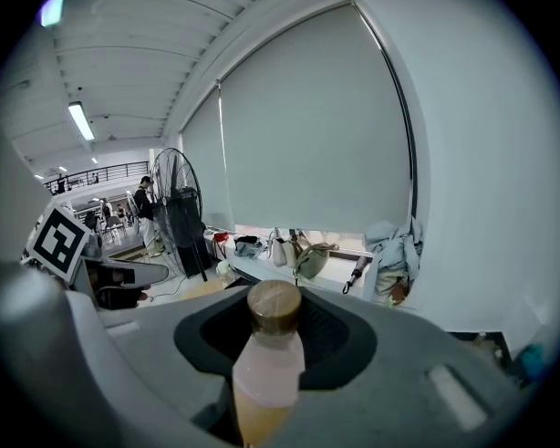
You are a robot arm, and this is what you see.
1. Camera-to-point [349, 269] range?
A: 92 cm
B: 54 cm
A
2. From the camera's point of view, is point [245, 227] or point [171, 142] farther away?
A: point [171, 142]
B: point [245, 227]
A
3. How far into the scene is point [217, 176], counting from the camera?
A: 170 cm
B: 39 cm
C: 63 cm
D: 104 cm
A
4. Depth of point [300, 274] from the viewer?
A: 94 cm
B: 12 cm
C: 24 cm
D: 48 cm
A
5. camera to point [193, 116] distance pls
A: 574 cm
B: 319 cm
C: 177 cm
D: 98 cm
C
6. Tell me the distance from the viewpoint to point [170, 209].
A: 167 cm
B: 88 cm
C: 314 cm
B
